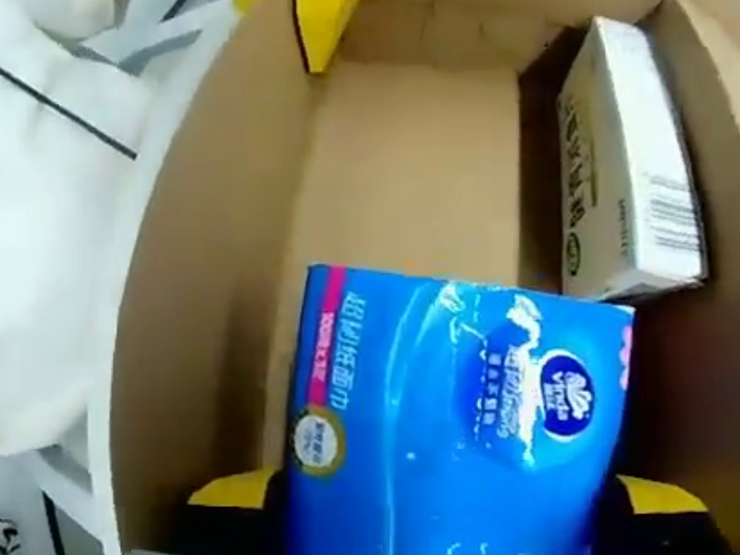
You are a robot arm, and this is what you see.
Depth comparison of the point at (485, 54) and the point at (512, 498): the farther is the point at (485, 54).
From the viewpoint of this photo, the point at (435, 76) is 18.4 cm away.
The point at (401, 315) sits 9.1 cm from the camera.
When the point at (663, 422) and the point at (564, 61) are compared by camera distance, the farther is the point at (564, 61).
The distance from the camera to the point at (717, 282) is 7.7 cm.
